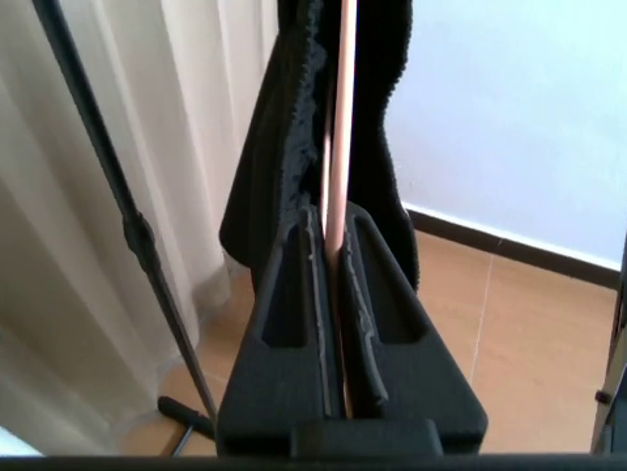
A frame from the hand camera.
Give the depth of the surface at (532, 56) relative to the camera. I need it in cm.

111

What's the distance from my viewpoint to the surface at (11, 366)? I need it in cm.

67

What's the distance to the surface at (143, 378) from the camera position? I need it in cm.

106

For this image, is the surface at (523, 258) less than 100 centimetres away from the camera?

No.

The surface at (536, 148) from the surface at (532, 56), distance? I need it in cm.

28

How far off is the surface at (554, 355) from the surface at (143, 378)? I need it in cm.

122

